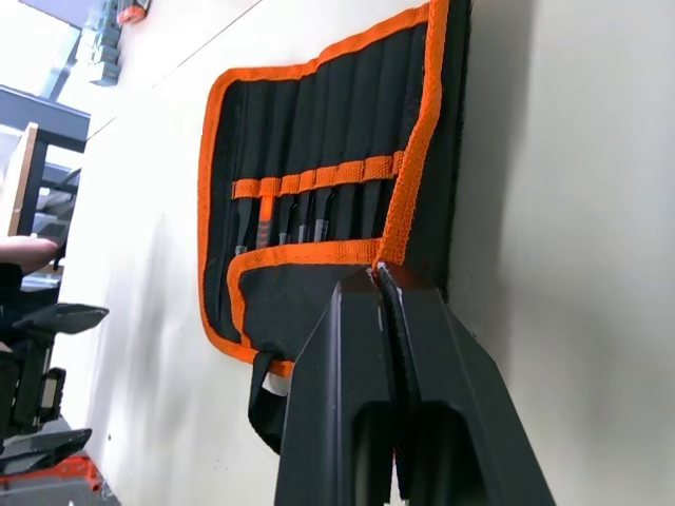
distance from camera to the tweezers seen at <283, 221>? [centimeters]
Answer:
Approx. 21.1 centimeters.
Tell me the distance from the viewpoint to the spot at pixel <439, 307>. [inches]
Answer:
Approx. 2.8 inches.
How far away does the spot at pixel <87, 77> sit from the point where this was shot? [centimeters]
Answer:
Approx. 61.1 centimeters.
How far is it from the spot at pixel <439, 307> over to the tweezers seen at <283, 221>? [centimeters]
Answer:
Approx. 14.8 centimeters.
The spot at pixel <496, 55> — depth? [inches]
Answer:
Approx. 6.0 inches.
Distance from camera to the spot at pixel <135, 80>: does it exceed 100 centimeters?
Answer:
No.
